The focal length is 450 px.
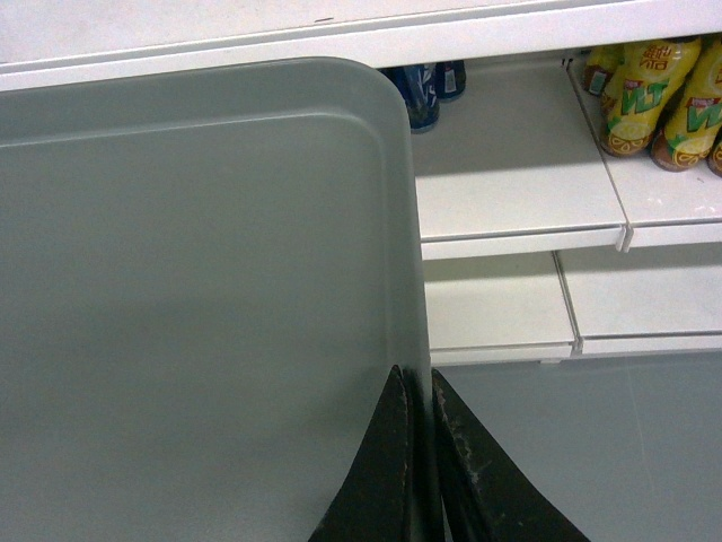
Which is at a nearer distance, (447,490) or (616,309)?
(447,490)

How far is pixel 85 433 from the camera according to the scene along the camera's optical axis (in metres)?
0.11

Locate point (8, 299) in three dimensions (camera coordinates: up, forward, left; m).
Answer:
(-0.006, 0.134, 0.108)

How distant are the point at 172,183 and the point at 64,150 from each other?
0.154 feet

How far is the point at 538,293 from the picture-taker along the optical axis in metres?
0.84

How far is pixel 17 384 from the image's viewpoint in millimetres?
120

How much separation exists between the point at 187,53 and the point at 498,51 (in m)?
0.25

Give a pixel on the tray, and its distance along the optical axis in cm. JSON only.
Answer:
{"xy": [204, 294], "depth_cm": 11.9}

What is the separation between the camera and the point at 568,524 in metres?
0.06

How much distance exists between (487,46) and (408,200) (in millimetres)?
297

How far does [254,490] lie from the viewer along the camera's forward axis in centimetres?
9.9

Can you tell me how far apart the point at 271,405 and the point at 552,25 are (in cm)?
37.4

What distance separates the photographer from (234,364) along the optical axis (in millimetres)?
110

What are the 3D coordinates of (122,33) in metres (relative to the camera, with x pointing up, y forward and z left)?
(0.217, 0.395, 0.216)

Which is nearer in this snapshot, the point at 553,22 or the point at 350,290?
the point at 350,290

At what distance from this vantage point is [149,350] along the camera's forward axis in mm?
118

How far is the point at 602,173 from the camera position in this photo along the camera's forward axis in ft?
2.10

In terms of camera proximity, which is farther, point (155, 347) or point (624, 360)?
point (624, 360)
